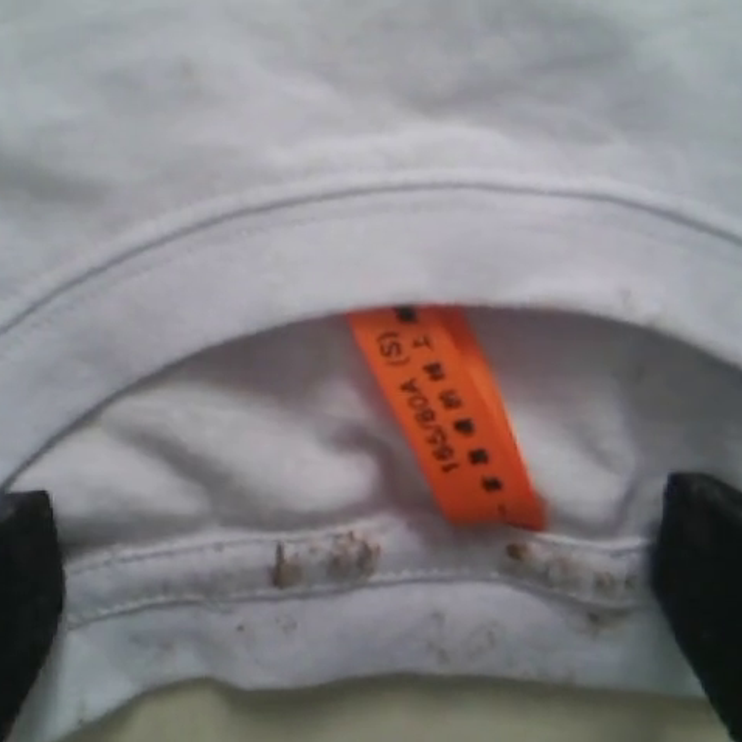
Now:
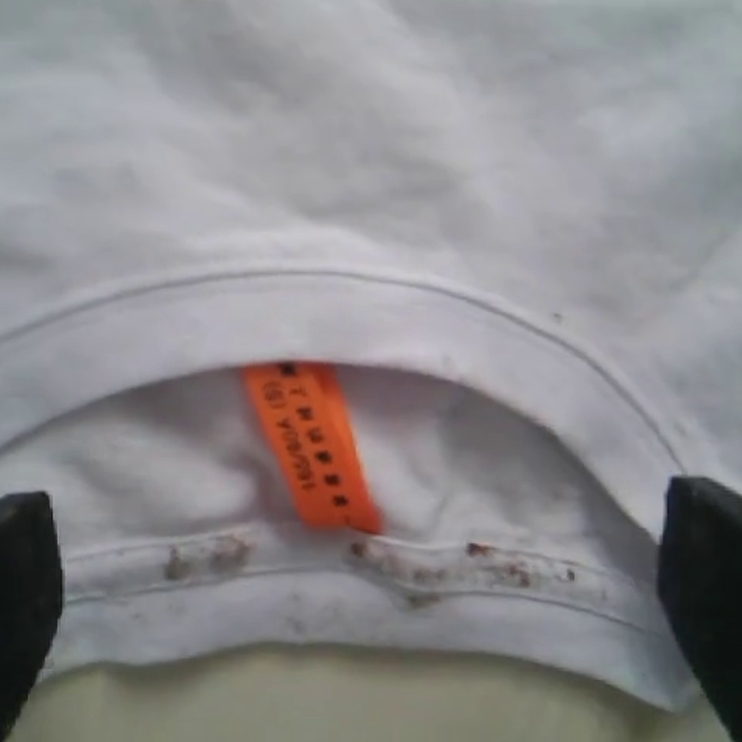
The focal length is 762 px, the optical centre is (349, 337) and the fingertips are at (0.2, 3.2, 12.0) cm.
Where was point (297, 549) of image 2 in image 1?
[436, 551]
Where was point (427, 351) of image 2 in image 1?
[597, 285]
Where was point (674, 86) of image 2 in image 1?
out of view
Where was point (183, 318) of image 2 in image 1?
[268, 255]
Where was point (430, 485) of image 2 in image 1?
[612, 465]
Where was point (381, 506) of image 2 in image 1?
[545, 493]
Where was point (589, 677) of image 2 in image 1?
out of view
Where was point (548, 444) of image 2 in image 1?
out of view
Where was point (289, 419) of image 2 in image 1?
[415, 381]
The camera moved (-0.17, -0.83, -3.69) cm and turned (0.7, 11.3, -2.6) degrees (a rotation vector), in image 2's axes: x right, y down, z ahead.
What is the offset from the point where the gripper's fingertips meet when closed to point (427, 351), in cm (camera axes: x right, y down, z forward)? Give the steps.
Match in image 1: (597, 285)
Lens distortion: small
With the camera's turn undone = (597, 285) rotated by (-0.7, -11.3, 2.6) degrees = (441, 304)
Parallax in y = 304 − 351 = -47 px
Pixels from centre = 304 − 337 = -33 px
Depth = (focal length × move down − pixels from centre × move ahead) ÷ parallax = (762 × (-0.83) − (-33) × (-3.69)) ÷ (-47) = (-632.46 − 121.77) ÷ (-47) = -754.23 ÷ (-47) = 16.0 cm
Right of the camera = (x − centre x) × depth ÷ focal length = (427 − 349) × 16.0 ÷ 762 = 1.6 cm
Down from the camera = (y − centre y) × depth ÷ focal length = (351 − 337) × 16.0 ÷ 762 = 0.3 cm
Offset = (right, down, depth) − fingertips = (1.6, 0.3, 16.0) − (0.2, 3.2, 12.0) = (1.4, -2.9, 4.0) cm
Between the fingers? no
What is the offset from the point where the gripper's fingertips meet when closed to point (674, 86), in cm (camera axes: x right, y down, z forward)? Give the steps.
Match in image 1: out of view, so can't triangulate
Depth by eye ≈ 16.3 cm
Right of the camera = (x − centre x) × depth ÷ focal length = (674 − 349) × 16.3 ÷ 762 = 7.0 cm
Down from the camera = (y − centre y) × depth ÷ focal length = (86 − 337) × 16.3 ÷ 762 = -5.4 cm
Offset = (right, down, depth) − fingertips = (7.0, -5.4, 16.3) − (0.2, 3.2, 12.0) = (6.8, -8.6, 4.3) cm
Between the fingers? no
